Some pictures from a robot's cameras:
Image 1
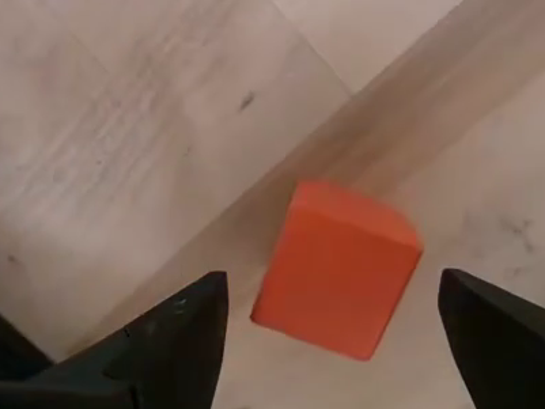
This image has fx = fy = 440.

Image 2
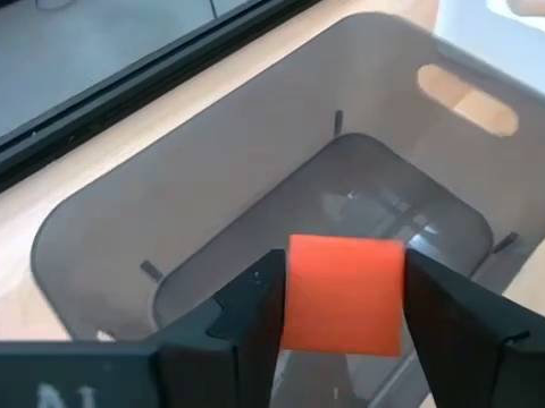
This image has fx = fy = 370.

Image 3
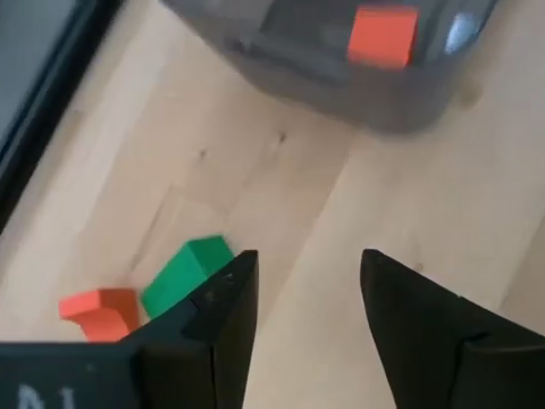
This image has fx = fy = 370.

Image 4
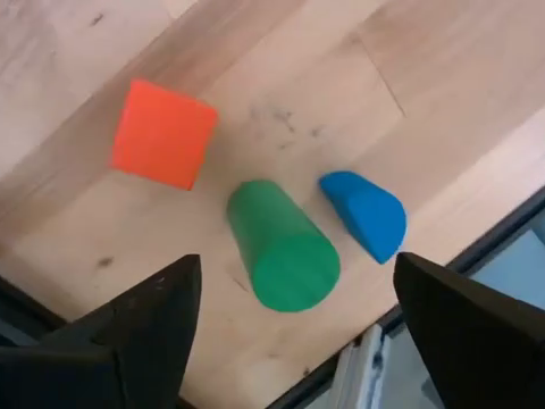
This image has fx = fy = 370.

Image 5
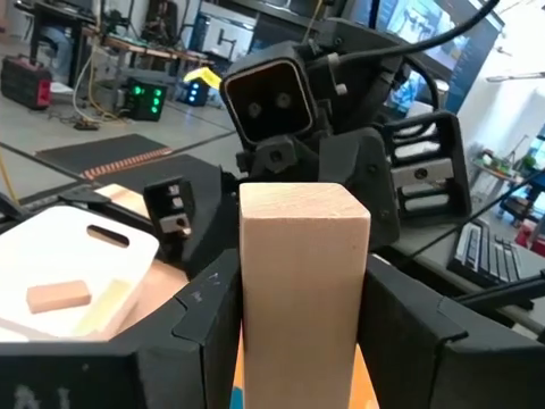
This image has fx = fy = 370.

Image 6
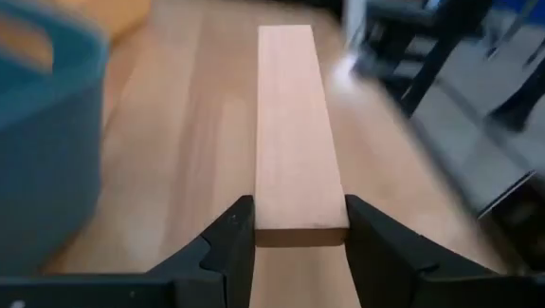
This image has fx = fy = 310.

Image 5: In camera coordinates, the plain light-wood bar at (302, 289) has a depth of 8.9 cm.
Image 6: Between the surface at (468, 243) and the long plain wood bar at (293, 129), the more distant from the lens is the surface at (468, 243).
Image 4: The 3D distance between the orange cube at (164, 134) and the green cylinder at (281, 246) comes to 5.4 cm.
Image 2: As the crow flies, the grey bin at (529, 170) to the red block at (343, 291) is 13.2 cm.
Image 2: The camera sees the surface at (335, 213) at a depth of 21.6 cm.
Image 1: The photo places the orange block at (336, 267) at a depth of 9.2 cm.
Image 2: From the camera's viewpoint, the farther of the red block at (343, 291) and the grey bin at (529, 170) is the grey bin.
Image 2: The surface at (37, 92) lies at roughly 152.2 cm from the camera.
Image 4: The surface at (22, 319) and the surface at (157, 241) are 6.3 cm apart.
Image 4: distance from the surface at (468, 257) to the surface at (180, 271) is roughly 18.7 cm
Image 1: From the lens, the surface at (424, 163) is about 11.5 cm away.
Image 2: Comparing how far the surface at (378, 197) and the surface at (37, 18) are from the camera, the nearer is the surface at (378, 197).
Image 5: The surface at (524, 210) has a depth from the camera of 475.5 cm.
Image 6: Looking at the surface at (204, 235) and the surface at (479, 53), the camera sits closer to the surface at (204, 235).
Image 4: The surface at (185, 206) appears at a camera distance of 16.4 cm.
